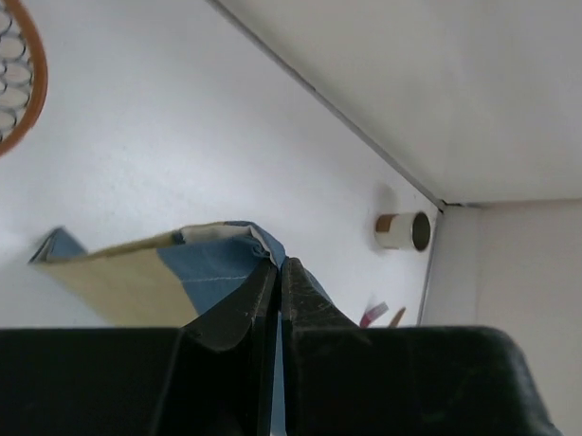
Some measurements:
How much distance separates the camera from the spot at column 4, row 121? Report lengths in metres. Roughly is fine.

0.32 m

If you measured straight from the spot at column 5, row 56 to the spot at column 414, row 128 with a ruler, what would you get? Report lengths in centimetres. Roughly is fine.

58 cm

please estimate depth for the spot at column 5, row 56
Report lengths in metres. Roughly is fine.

0.33 m

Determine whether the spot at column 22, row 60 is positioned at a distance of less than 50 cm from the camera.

yes

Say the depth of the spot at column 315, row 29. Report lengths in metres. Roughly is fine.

0.51 m

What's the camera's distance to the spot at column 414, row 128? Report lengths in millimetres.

663 mm

